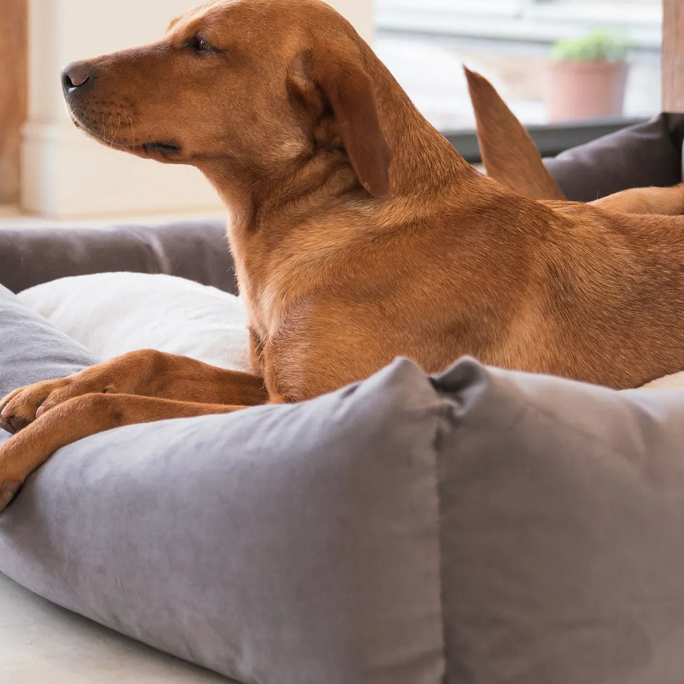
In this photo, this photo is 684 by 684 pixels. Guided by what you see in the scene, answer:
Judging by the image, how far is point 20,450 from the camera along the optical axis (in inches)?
82.9

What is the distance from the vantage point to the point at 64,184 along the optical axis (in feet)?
19.1

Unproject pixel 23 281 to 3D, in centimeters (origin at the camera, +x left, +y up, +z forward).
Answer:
(57, 11, 327)

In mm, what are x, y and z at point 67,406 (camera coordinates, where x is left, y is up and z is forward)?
(316, -75, 2114)

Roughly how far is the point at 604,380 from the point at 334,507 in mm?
682

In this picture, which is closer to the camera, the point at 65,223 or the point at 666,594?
the point at 666,594

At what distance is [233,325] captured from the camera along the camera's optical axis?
2790mm

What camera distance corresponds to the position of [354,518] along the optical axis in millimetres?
1734

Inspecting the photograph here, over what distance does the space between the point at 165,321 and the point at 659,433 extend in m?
1.15

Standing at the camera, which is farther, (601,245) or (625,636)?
(601,245)

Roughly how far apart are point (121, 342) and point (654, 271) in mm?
878

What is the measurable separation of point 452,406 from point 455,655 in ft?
0.78

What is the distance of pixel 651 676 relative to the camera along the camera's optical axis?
1.79m

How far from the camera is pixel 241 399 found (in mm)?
2358

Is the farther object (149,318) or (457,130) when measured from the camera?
(457,130)

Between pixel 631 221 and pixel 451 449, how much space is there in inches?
33.3

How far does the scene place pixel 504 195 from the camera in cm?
236

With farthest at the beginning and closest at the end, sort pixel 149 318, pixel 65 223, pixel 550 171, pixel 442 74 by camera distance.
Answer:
pixel 442 74 → pixel 65 223 → pixel 550 171 → pixel 149 318

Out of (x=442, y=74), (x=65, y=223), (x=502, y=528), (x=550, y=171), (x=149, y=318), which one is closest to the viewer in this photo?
(x=502, y=528)

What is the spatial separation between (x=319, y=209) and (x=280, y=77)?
175 mm

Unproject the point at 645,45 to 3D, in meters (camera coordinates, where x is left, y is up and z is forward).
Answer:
(-1.52, 1.49, 9.18)

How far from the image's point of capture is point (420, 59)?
30.6 feet

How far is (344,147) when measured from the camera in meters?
2.32
